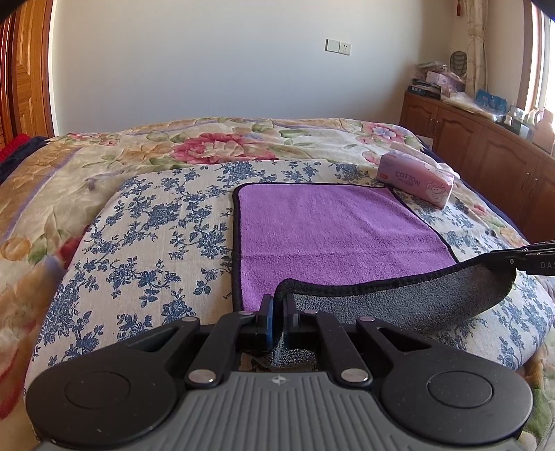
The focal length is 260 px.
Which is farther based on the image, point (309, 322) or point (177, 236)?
point (177, 236)

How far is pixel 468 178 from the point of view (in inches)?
45.94

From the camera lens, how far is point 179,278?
24.4cm

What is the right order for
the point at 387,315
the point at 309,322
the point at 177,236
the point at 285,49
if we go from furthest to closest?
the point at 285,49, the point at 177,236, the point at 387,315, the point at 309,322

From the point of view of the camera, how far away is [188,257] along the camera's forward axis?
0.271m

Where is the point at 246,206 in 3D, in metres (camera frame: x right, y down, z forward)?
(-0.048, -0.048, 0.364)

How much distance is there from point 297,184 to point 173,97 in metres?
1.406

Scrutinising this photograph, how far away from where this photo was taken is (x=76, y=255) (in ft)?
0.817

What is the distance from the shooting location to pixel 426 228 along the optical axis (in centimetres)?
35.4

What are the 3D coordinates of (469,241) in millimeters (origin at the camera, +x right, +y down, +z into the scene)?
(319, 2, 351)

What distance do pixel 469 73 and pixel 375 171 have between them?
1.579 m

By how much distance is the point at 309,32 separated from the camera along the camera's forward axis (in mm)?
1243

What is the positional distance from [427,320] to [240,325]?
164mm

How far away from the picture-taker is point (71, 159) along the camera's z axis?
1.644 ft

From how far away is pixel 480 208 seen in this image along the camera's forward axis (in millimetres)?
534

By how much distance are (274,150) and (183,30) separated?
4.089 ft

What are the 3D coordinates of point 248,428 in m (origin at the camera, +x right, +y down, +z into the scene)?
(-0.007, 0.039, 0.042)

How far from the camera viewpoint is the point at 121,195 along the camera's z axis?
0.373 m

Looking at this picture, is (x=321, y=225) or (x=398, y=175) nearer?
(x=321, y=225)

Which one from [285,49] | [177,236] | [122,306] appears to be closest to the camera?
[122,306]

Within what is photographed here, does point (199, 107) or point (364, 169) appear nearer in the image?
point (364, 169)

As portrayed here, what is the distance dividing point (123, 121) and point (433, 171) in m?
1.755

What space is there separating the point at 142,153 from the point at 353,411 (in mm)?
727
